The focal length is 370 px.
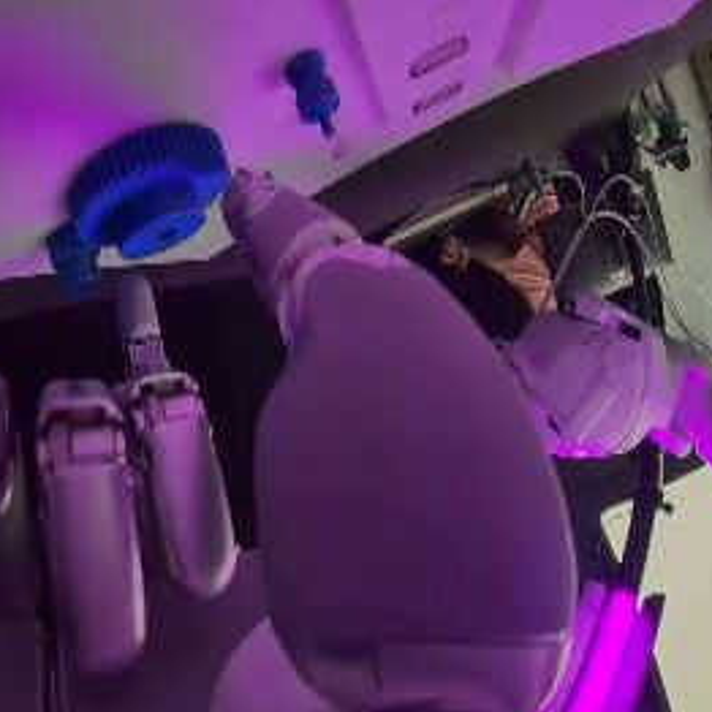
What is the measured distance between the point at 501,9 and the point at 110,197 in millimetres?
142

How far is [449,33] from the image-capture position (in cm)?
10.6

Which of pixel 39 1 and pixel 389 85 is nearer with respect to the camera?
pixel 39 1

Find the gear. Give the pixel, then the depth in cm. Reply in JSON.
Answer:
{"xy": [150, 186], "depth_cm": 9.7}

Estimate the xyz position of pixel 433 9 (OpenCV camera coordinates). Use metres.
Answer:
(0.028, -0.078, 0.089)

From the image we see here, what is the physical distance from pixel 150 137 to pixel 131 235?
0.028 meters

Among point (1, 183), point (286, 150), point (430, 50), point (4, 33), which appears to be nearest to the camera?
point (4, 33)

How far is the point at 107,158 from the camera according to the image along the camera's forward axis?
84 mm

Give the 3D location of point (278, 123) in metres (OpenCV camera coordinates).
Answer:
(-0.027, -0.074, 0.131)

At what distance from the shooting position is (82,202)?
8.7 cm

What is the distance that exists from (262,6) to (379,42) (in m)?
0.038

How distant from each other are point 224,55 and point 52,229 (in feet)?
0.292

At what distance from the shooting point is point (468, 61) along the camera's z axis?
131 millimetres

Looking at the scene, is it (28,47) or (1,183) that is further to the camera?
(1,183)

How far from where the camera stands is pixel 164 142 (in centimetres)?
9.1

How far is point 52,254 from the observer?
106 millimetres

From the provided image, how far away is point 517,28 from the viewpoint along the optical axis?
12.0cm

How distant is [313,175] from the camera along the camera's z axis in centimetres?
20.8
